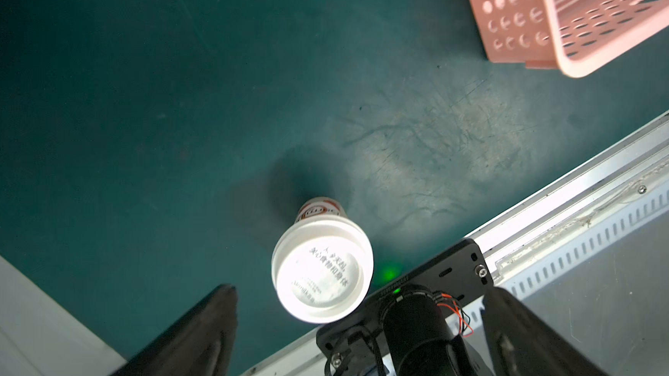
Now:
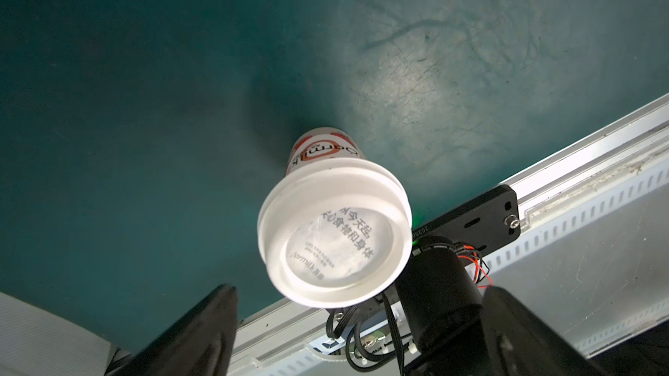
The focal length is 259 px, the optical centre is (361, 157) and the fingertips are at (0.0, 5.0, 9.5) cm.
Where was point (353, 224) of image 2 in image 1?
[333, 260]
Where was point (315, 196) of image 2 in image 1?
[305, 238]
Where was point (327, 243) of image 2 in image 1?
[316, 275]
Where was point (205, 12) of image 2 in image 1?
[247, 132]
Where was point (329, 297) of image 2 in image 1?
[319, 314]
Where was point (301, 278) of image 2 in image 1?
[300, 300]
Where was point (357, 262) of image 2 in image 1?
[337, 289]
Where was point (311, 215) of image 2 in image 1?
[303, 252]
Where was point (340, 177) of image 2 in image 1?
[320, 225]
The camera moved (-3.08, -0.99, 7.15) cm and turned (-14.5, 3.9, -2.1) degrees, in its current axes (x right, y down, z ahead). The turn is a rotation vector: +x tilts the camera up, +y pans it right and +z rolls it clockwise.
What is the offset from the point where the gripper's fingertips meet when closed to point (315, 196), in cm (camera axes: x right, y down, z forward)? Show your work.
Same point in image 1: (305, 238)
Lens distortion: small
With the camera's turn undone = (305, 238) rotated by (14.5, -3.9, 2.1) degrees = (287, 168)
Parallax in x = 287 - 315 = -28 px
Pixels from centre = 287 - 361 = -74 px
Depth = (focal length * move right - pixels from centre * move ahead) / parallax = (259 * (-3.08) - (-74) * 7.15) / (-28) = (-797.72 - (-529.1)) / (-28) = -268.62 / (-28) = 9.6 cm
Right of the camera = (x - centre x) * depth / focal length = (315 - 361) * 9.6 / 259 = -1.7 cm
Down from the camera = (y - centre y) * depth / focal length = (196 - 157) * 9.6 / 259 = 1.4 cm
Offset = (right, down, depth) - fingertips = (-1.7, 1.4, 9.6) - (0.0, 5.0, 9.5) = (-1.7, -3.6, 0.1) cm
Between the fingers? no
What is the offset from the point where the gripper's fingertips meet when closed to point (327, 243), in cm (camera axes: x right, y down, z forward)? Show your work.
Same point in image 1: (316, 275)
Lens distortion: small, but non-square pixels can throw off triangulation
Depth ~ 10.4 cm
Right of the camera ~ -1.4 cm
Down from the camera ~ 3.3 cm
Offset = (right, down, depth) - fingertips = (-1.4, 3.3, 10.4) - (0.0, 5.0, 9.5) = (-1.4, -1.7, 0.9) cm
Between the fingers? no
